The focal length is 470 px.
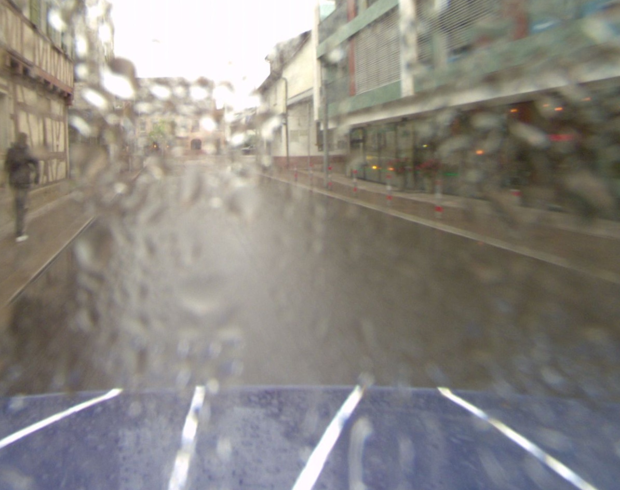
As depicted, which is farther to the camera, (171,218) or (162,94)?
(162,94)

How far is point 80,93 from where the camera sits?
2318cm

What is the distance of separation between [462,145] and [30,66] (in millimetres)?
11914

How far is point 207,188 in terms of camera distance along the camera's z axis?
53.6 feet

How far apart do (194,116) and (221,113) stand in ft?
18.7

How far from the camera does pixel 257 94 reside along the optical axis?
36621 millimetres

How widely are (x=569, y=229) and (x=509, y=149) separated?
5.37m

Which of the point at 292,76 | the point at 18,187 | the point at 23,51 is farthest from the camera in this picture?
the point at 292,76

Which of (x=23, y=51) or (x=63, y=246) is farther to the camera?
(x=23, y=51)

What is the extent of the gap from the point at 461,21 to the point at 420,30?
5.89 ft

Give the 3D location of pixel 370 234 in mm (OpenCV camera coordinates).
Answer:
(973, -247, 9141)

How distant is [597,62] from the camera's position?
8720mm

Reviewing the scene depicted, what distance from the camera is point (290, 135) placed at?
27.6 meters

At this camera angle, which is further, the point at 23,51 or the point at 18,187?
the point at 23,51

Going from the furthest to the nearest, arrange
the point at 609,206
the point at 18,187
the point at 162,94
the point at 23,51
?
the point at 162,94, the point at 609,206, the point at 23,51, the point at 18,187

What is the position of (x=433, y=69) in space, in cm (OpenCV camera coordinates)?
(322, -477, 1317)

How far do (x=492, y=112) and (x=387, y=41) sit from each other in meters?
3.79

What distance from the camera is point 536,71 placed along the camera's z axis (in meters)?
9.97

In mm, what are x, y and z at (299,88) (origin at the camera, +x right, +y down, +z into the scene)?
(-658, -9185, 27284)

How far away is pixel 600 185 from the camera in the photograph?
36.0 ft

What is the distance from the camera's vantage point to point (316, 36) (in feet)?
69.8

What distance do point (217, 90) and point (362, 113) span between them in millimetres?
61060

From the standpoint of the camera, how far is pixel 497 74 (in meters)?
10.6
